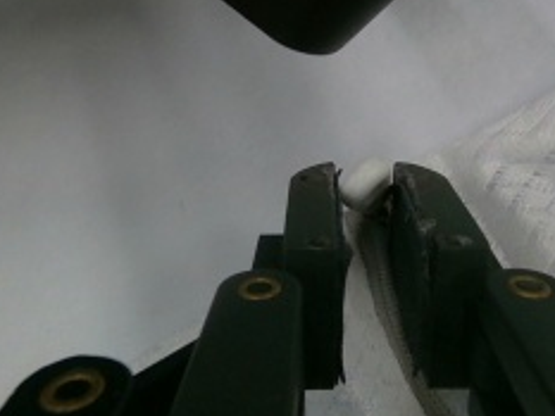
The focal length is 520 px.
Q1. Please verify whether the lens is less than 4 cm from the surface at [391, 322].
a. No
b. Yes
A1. a

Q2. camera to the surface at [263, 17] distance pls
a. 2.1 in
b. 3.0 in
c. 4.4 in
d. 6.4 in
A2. b

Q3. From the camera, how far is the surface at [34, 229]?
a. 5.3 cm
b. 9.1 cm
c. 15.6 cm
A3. c

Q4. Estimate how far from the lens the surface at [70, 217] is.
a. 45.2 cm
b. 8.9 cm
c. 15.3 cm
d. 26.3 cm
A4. c

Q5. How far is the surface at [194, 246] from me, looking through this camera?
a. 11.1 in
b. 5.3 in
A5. b

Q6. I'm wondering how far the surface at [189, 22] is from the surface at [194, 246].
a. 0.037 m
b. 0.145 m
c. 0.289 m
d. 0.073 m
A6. d

